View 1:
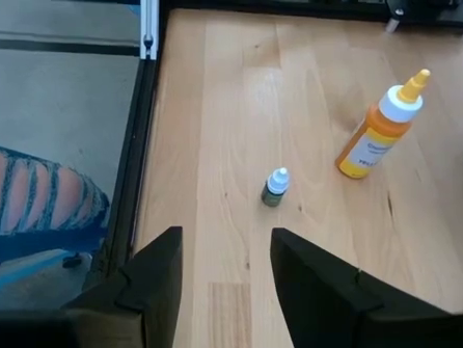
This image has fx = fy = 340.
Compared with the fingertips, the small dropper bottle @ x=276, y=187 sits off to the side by 0.055 metres to the right.
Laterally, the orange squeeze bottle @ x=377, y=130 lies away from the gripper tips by 0.136 metres to the right.
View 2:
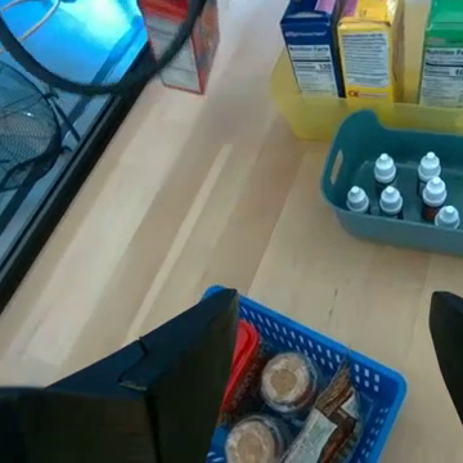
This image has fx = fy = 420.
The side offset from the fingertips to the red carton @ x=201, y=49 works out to 0.091 metres to the left.
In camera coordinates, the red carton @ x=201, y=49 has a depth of 0.356 metres.
